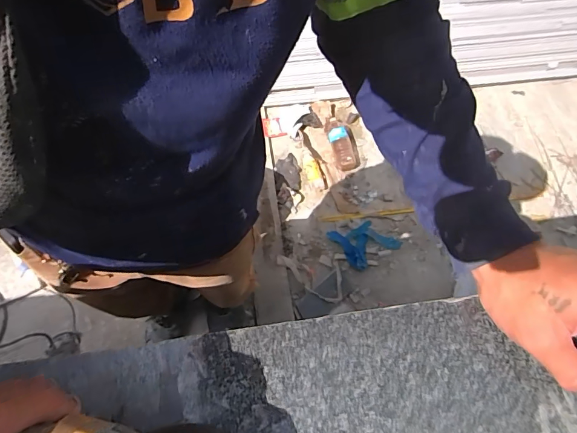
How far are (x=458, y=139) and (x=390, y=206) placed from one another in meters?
1.33

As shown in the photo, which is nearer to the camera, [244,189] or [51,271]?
[244,189]

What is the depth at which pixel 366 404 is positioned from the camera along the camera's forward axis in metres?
0.27

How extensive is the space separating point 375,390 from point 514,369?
3.79 inches

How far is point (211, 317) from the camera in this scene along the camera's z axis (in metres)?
1.16

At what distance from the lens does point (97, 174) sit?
0.964 ft

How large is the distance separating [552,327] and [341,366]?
0.13 metres

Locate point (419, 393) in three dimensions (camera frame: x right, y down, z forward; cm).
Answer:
(8.7, 11.8, 27.2)

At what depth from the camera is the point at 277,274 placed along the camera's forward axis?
1465 millimetres

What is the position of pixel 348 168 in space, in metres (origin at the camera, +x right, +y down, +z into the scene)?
(0.241, -0.198, 1.641)

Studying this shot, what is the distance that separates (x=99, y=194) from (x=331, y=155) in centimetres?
143.7

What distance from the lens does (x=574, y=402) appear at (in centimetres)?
27.2

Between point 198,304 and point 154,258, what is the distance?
2.572ft

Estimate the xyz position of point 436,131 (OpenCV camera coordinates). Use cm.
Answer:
(11.2, -6.5, 30.6)

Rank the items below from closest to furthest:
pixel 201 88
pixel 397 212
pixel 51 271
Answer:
pixel 201 88
pixel 51 271
pixel 397 212

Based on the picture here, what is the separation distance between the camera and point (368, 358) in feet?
0.92

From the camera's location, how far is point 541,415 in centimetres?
27.0

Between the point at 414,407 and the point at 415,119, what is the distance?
0.21 meters

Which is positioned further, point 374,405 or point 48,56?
point 374,405

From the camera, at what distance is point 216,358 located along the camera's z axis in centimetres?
27.5

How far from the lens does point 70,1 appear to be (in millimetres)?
178

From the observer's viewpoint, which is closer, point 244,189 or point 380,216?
point 244,189

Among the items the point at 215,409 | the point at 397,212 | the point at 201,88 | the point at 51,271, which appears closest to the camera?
the point at 201,88
